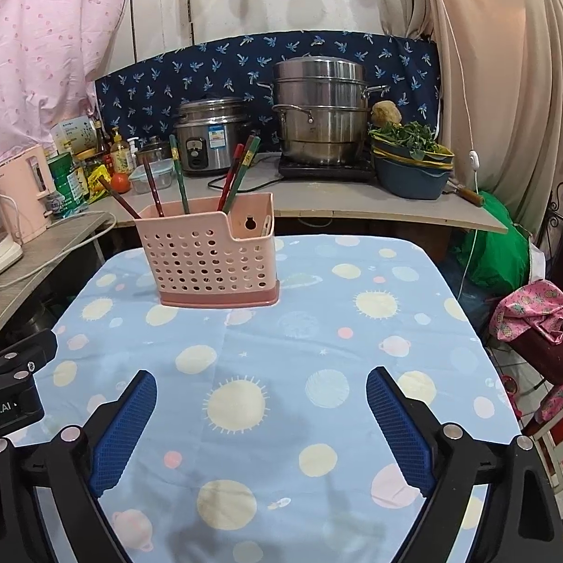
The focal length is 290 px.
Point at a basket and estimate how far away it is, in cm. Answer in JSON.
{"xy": [208, 258], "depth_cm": 36.7}
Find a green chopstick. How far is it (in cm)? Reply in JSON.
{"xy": [174, 145], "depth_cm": 35.1}
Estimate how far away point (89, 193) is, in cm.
88.9
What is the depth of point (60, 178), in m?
0.659
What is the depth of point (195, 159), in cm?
81.6
